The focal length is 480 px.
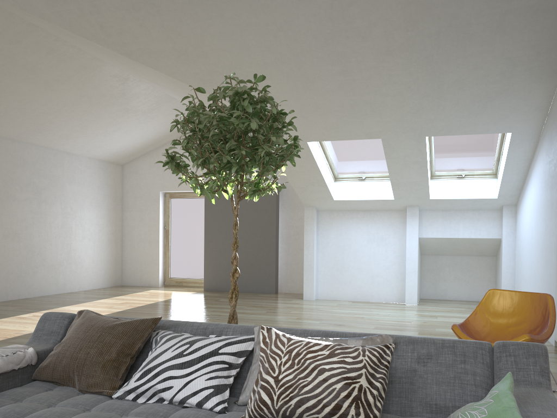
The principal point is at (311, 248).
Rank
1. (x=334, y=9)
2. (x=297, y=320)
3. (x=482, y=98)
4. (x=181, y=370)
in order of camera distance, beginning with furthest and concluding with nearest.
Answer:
1. (x=297, y=320)
2. (x=482, y=98)
3. (x=334, y=9)
4. (x=181, y=370)

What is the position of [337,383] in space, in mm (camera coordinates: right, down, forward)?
(92, 483, 1737)

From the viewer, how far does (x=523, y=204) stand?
728 centimetres

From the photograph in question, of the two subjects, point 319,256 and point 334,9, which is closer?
point 334,9

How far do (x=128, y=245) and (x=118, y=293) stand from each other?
1793 mm

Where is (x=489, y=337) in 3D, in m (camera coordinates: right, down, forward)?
(1.39, 0.69, 3.79)

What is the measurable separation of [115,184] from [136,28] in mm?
6378

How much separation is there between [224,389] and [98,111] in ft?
25.7

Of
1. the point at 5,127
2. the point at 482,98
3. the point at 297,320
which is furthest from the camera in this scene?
the point at 5,127

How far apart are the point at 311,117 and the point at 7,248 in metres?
5.81

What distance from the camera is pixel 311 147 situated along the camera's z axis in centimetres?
706

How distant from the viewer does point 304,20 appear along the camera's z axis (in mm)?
4758

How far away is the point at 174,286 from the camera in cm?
1100

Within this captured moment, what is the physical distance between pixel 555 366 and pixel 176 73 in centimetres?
510

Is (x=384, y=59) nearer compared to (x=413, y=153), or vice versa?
(x=384, y=59)

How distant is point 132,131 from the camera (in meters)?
9.61

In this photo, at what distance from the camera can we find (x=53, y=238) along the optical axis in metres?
9.20

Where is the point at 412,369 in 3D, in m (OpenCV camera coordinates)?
(0.42, 0.50, 2.02)

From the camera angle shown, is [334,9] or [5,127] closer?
[334,9]

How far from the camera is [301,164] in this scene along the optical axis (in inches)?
293

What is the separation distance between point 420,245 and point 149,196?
6123 millimetres

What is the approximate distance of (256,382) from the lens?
6.27 ft

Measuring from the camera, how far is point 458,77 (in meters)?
5.26
